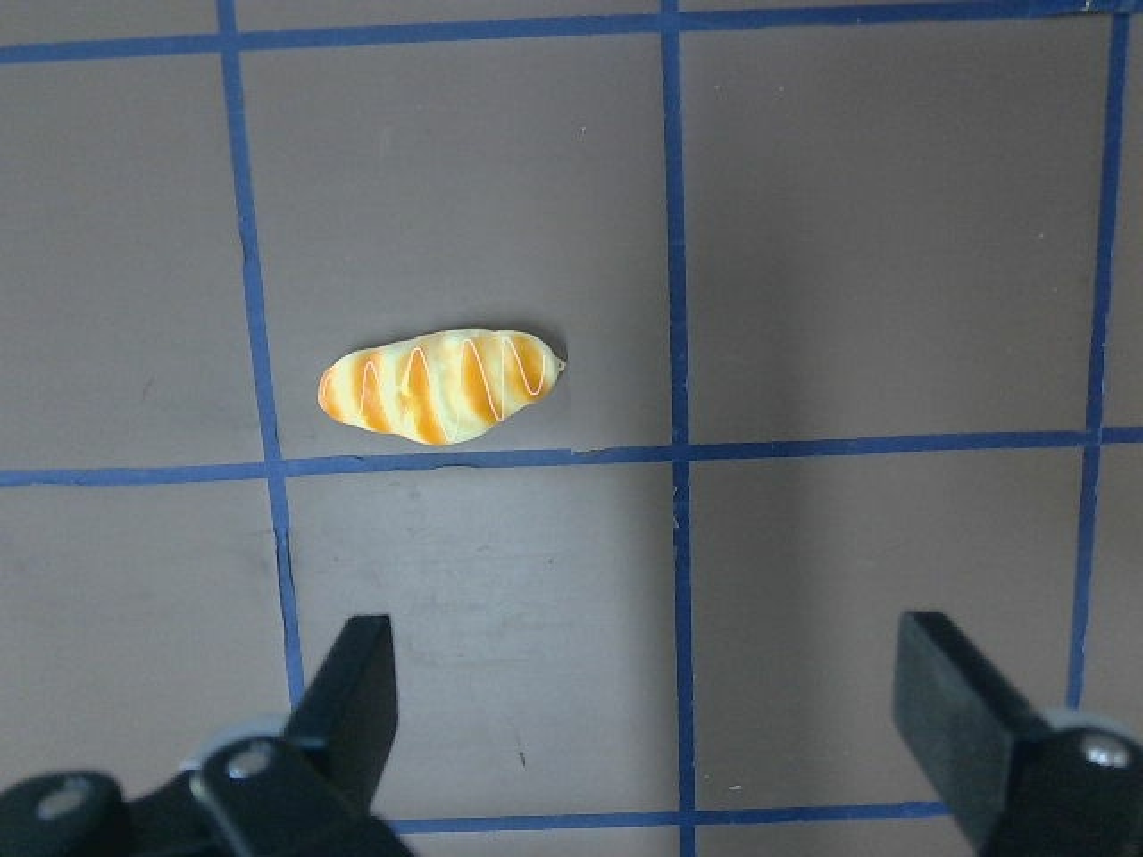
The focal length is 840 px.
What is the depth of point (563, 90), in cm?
45.7
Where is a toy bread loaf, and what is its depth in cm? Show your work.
Location: (443, 384)
Edges: (327, 414), (563, 362)
Span in pixels = sqrt((563 - 327)**2 + (414 - 362)**2) = 242 px
Physical span ~ 13.5 cm
Depth = focal length * physical span / span in pixels = 840 * 13.5 / 242 = 46.9 cm
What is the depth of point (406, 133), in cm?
46.1
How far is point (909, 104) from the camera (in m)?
0.456
